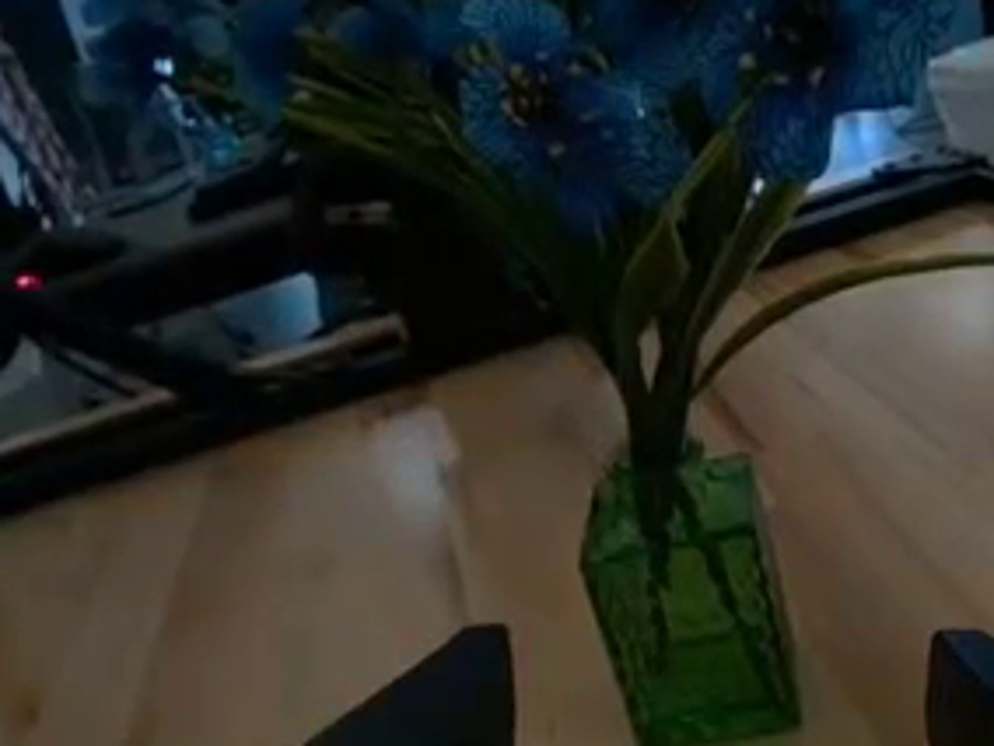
1. For a two-finger grasp, how wide is the green vase? Reply in plain English.
I'd put it at 5.2 cm.
2. What is the depth value of the green vase? Reply in plain English.
32.4 cm from the camera.
